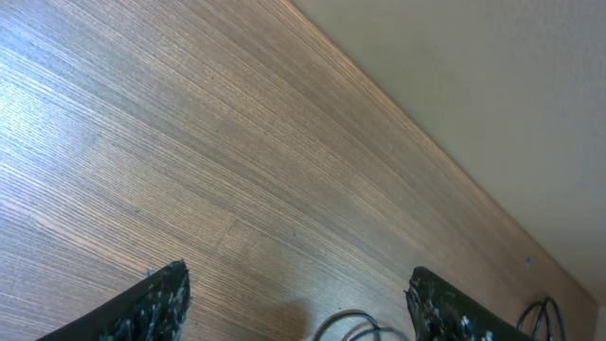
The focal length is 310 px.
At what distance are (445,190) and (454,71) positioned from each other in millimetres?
225

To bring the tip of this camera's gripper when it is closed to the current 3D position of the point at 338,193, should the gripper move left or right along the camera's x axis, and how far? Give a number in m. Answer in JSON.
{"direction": "right", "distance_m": 0.050}

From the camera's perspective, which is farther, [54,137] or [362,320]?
[362,320]

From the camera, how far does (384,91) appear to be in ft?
1.61

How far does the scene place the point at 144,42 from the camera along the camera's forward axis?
332 mm

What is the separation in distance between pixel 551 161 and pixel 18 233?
652 millimetres

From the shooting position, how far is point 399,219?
0.48 metres

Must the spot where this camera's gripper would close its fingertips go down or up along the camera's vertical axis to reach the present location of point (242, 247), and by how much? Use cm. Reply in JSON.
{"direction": "down", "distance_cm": 5.8}

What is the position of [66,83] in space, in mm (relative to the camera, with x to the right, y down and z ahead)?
(-232, -86, 298)

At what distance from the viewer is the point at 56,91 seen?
0.962ft

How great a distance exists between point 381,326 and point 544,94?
1.237ft

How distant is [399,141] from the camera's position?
0.50m

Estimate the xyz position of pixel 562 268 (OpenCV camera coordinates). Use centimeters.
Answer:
(60.9, 22.9, 71.4)

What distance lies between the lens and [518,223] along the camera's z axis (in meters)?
0.64

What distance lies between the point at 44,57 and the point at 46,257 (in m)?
0.19

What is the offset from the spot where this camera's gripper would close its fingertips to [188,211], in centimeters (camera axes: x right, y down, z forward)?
(-12.7, 1.1, 24.6)

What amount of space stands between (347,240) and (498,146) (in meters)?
0.28

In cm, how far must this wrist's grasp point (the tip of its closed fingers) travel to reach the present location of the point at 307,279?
32.7

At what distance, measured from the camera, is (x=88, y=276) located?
0.967 feet

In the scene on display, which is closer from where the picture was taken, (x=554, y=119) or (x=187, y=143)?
(x=187, y=143)

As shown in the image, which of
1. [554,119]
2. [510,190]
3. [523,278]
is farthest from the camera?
[523,278]

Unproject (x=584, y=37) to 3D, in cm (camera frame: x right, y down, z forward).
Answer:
(27.0, -12.8, 29.2)

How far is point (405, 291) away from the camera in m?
0.48

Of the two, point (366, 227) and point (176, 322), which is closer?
point (176, 322)

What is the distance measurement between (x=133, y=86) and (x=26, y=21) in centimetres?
10.2

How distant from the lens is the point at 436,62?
15.65 inches

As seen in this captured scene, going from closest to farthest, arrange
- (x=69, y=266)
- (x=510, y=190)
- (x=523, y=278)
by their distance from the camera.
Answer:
(x=69, y=266) < (x=510, y=190) < (x=523, y=278)
